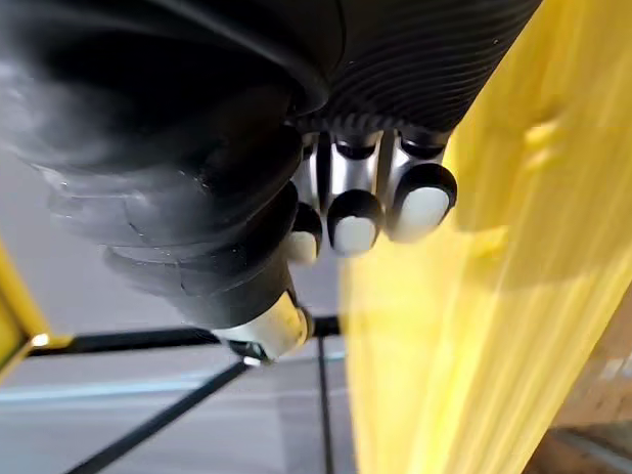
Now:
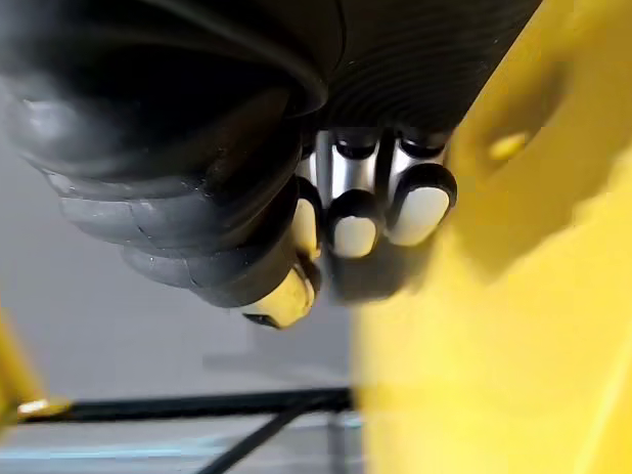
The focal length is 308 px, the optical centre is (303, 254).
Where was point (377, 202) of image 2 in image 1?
moved
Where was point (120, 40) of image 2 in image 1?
on the gripper
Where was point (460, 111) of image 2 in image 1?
on the gripper
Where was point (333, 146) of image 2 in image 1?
on the gripper
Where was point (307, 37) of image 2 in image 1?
on the gripper
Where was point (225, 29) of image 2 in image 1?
on the gripper
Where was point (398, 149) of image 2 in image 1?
on the gripper
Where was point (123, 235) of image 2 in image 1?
on the gripper
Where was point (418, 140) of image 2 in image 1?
on the gripper
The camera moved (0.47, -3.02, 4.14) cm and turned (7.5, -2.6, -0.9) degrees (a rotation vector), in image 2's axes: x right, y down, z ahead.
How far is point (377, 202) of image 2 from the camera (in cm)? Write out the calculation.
Match in image 1: it moved, so can't triangulate
Depth by eye ~ 12.4 cm
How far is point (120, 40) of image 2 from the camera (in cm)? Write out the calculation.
Match in image 1: it moves with the camera, so can't triangulate
Depth by eye ~ 3.8 cm
